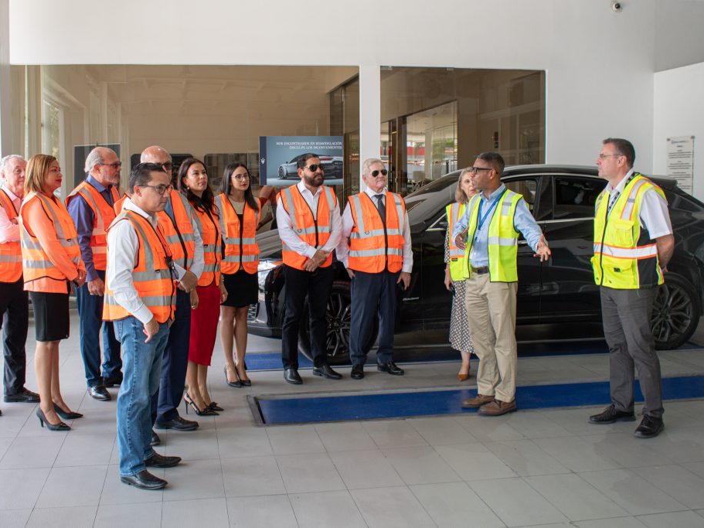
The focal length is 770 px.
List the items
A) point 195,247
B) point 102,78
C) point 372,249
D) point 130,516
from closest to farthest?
point 130,516, point 195,247, point 372,249, point 102,78

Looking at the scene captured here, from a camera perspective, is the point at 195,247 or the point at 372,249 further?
the point at 372,249

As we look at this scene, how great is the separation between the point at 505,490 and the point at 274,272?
3.13 metres

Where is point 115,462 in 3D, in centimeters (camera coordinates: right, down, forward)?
(-135, 113, 437)

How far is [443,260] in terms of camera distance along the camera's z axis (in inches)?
263

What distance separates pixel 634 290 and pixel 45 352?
3.73m

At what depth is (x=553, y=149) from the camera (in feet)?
32.3

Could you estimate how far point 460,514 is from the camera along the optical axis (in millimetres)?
3702

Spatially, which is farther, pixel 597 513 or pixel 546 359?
pixel 546 359

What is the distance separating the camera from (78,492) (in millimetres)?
3936

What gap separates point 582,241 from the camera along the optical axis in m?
6.91

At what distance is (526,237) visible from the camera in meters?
5.17

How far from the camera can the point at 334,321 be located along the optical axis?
6.69m

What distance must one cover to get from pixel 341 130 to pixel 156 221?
18.5 ft

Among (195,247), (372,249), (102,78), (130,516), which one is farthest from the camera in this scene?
(102,78)

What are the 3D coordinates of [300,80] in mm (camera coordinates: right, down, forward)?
(-619, -2189, 9166)

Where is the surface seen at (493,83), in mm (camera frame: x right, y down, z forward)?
(1775, -2261, 9650)

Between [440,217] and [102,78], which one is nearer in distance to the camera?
[440,217]

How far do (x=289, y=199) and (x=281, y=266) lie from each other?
72 cm

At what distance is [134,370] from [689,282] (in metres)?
5.37

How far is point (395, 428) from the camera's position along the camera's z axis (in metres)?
5.03

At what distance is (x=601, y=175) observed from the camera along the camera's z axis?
5.07 metres

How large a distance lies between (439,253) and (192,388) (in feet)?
8.22
